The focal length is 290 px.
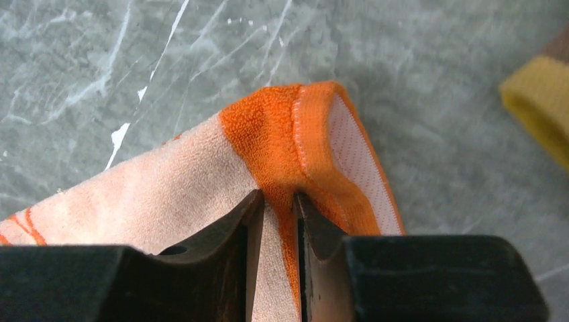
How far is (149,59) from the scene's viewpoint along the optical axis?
180 mm

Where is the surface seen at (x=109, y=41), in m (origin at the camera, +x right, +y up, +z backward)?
(-0.119, 0.077, -0.189)

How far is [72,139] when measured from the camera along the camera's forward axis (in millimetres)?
216

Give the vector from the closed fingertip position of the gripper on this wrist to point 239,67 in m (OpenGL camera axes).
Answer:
(-0.022, 0.069, -0.010)

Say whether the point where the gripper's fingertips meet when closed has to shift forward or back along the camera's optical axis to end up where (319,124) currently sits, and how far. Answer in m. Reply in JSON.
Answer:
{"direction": "back", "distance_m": 0.023}

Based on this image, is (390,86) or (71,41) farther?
(71,41)

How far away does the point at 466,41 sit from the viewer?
12.1 centimetres

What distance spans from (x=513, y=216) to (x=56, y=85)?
0.29 meters

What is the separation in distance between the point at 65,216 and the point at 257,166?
156 millimetres

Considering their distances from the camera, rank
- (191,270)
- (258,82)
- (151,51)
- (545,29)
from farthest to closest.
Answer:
(151,51), (258,82), (545,29), (191,270)

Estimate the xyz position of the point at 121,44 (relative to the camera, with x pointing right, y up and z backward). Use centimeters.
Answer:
(-10.9, 7.4, -18.6)

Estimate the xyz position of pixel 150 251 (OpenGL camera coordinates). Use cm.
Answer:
(-8.4, -5.6, -17.5)

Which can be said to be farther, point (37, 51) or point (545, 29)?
point (37, 51)

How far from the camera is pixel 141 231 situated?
174 mm

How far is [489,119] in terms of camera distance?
0.12m

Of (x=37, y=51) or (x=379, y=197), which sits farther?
(x=37, y=51)

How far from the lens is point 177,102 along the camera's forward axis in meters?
0.18

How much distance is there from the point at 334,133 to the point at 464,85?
5.9 centimetres

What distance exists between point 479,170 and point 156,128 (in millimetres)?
180

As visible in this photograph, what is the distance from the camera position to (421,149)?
5.23 inches

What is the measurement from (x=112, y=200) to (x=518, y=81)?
21.8cm

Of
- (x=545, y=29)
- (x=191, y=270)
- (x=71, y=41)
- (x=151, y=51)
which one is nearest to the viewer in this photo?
(x=191, y=270)

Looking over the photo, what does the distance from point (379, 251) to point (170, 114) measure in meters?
0.17

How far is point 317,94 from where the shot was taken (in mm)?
128

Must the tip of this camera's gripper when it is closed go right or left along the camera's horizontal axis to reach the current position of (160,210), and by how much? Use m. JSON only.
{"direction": "left", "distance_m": 0.068}

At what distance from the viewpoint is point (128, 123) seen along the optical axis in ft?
0.64

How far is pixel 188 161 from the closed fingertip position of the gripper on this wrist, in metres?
0.05
